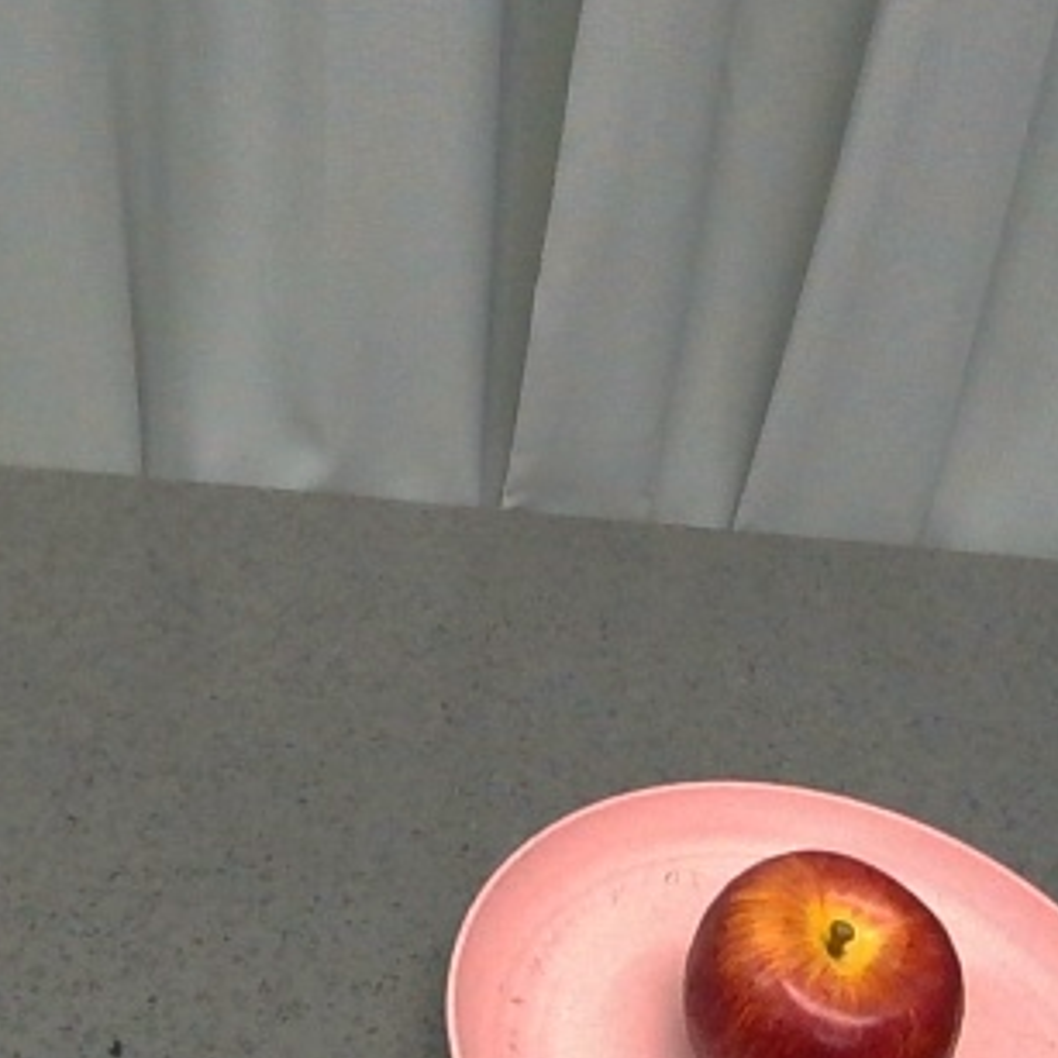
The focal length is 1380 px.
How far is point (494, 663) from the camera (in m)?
0.633
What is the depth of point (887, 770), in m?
0.585
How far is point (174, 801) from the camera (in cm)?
54.1
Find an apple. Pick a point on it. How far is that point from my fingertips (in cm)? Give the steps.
Where the fingertips would meet: at (547, 888), depth ≈ 10.2 cm
Apple: at (818, 963), depth ≈ 38.9 cm
Forward = object depth - fingertip depth = 38.9 - 10.2 = 28.7 cm
Right of the fingertips ≈ 10.6 cm
Down from the fingertips ≈ 7.4 cm
Straight-line distance = √(forward² + right² + down²) = √(28.7² + 10.6² + 7.4²) = 31.5 cm
